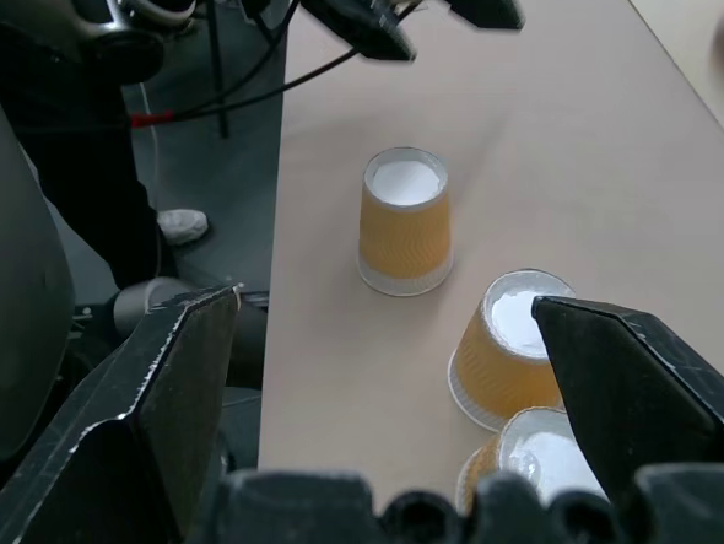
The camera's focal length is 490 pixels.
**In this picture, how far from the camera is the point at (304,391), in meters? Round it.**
0.32

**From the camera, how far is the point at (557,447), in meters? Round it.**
0.21

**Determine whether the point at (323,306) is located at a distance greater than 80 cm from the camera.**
nope

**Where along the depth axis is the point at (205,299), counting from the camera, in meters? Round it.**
0.08

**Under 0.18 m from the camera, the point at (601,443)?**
yep

